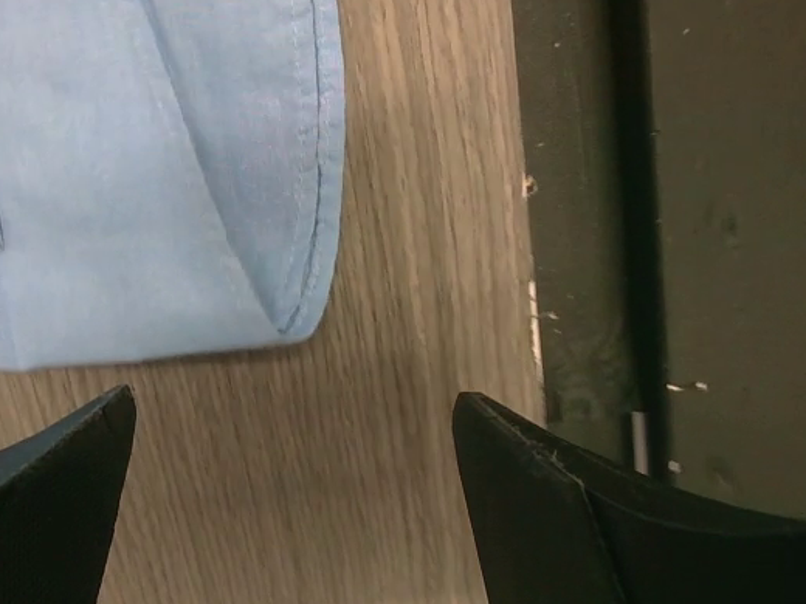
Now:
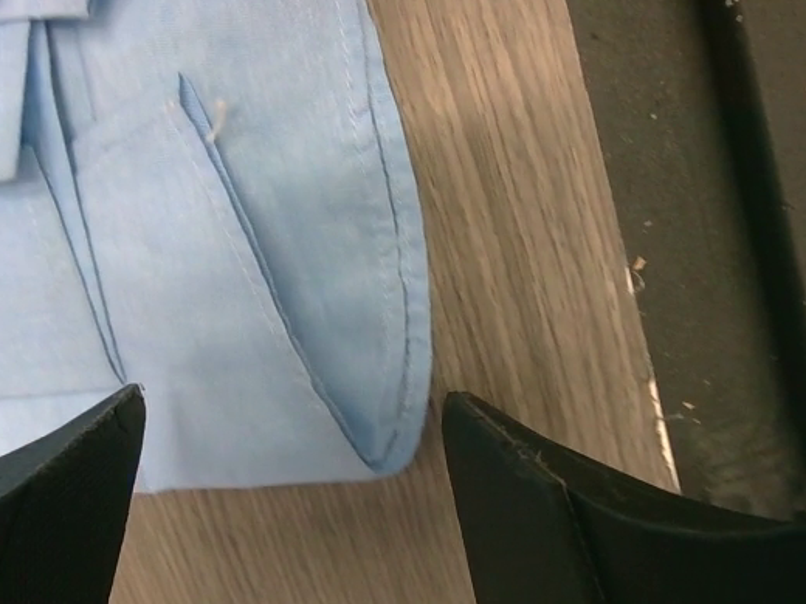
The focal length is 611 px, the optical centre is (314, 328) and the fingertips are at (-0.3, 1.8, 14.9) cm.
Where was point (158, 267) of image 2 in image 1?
[61, 110]
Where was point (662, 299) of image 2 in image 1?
[543, 216]
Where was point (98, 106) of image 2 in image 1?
out of view
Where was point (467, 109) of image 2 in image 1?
out of view
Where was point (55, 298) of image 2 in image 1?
out of view
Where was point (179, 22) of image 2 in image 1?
out of view
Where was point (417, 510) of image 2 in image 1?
[306, 398]
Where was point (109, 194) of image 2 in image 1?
[8, 21]
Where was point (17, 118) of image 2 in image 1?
out of view
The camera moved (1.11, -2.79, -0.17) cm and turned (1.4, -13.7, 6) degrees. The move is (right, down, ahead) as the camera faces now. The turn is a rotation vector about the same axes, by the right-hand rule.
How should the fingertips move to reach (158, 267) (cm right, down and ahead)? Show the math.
In image 1: (61, 110)
Lens distortion: small
With the camera's turn undone = (61, 110) rotated by (-1.4, 13.7, -6) degrees = (202, 159)
Shift in y = 159 − 267 = -108 px
Pixels from centre = 159 − 328 = -169 px
Depth = (focal length × move down − pixels from centre × move ahead) ÷ shift = (611 × (-2.79) − (-169) × (-0.17)) ÷ (-108) = (-1704.69 − 28.73) ÷ (-108) = -1733.42 ÷ (-108) = 16.1 cm
Right of the camera = (x − centre x) × depth ÷ focal length = (158 − 314) × 16.1 ÷ 611 = -4.1 cm
Down from the camera = (y − centre y) × depth ÷ focal length = (267 − 328) × 16.1 ÷ 611 = -1.6 cm
From the fingertips = (right, down, depth) − fingertips = (-4.1, -1.6, 16.1) − (-0.3, 1.8, 14.9) = (-3.8, -3.4, 1.2) cm
Between the fingers? no
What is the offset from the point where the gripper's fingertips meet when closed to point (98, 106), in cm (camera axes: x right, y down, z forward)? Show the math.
In image 1: out of view, so can't triangulate
Depth by eye ≈ 16.3 cm
Right of the camera = (x − centre x) × depth ÷ focal length = (98 − 314) × 16.3 ÷ 611 = -5.8 cm
Down from the camera = (y − centre y) × depth ÷ focal length = (106 − 328) × 16.3 ÷ 611 = -5.9 cm
From the fingertips = (right, down, depth) − fingertips = (-5.8, -5.9, 16.3) − (-0.3, 1.8, 14.9) = (-5.5, -7.7, 1.4) cm
Between the fingers? no
